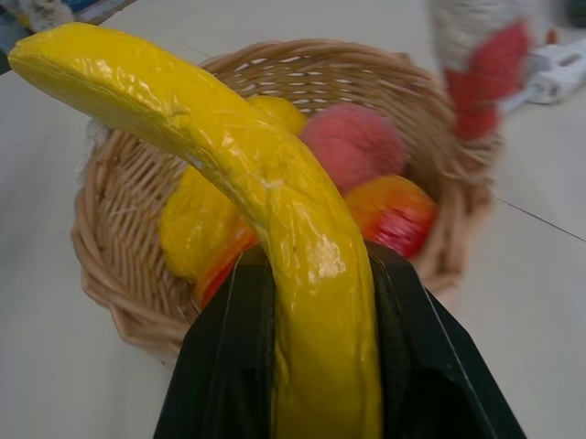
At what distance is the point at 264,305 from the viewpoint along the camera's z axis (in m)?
0.063

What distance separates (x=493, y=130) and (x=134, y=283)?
0.159 meters

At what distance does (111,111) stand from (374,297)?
0.077m

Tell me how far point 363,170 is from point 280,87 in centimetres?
9.6

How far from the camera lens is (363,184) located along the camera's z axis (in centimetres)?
17.0

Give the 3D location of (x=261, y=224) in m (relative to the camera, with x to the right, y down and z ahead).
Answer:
(-0.005, 0.001, 0.074)

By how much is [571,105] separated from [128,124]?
0.318 m

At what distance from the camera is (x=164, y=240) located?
0.194 metres

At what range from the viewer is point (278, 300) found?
0.068m

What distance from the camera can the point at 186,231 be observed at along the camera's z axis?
0.191 meters

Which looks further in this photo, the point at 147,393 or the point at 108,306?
the point at 147,393

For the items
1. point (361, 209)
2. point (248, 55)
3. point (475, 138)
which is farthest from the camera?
point (248, 55)

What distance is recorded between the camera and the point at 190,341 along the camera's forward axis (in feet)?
0.191

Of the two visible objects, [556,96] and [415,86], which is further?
[556,96]

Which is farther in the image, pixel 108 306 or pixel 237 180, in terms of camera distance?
pixel 108 306

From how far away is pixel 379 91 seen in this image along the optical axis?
215mm

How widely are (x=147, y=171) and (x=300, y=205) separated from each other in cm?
16.9

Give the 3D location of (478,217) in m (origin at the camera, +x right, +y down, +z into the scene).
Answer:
(0.071, -0.001, 0.134)

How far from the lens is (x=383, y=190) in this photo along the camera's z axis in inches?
6.03

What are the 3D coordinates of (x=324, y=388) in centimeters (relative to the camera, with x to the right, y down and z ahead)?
(0.6, 3.0, 6.3)

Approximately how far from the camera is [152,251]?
0.650 ft

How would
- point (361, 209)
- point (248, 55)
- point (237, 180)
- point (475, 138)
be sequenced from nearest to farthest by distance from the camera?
point (237, 180), point (475, 138), point (361, 209), point (248, 55)

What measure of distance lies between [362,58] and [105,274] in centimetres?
17.6
